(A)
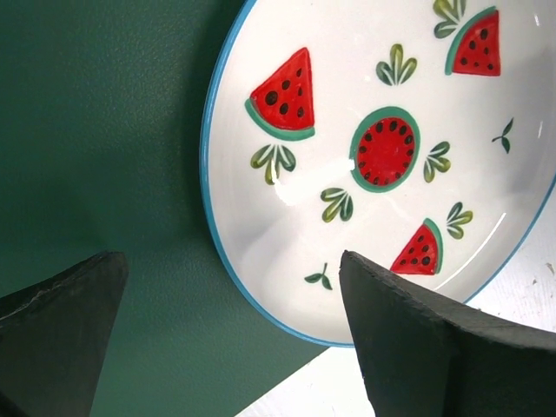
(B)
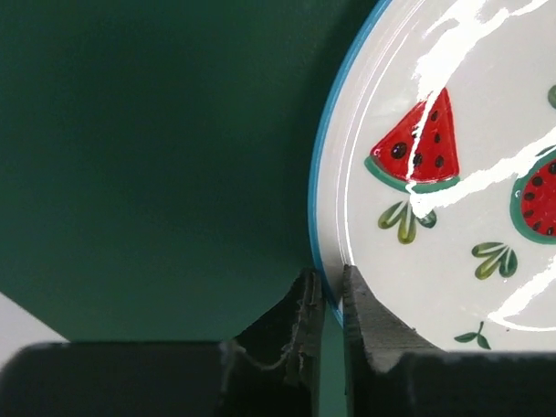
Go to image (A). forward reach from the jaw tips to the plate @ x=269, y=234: 2.3 centimetres.
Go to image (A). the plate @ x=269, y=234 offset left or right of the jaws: Right 1.8 centimetres.
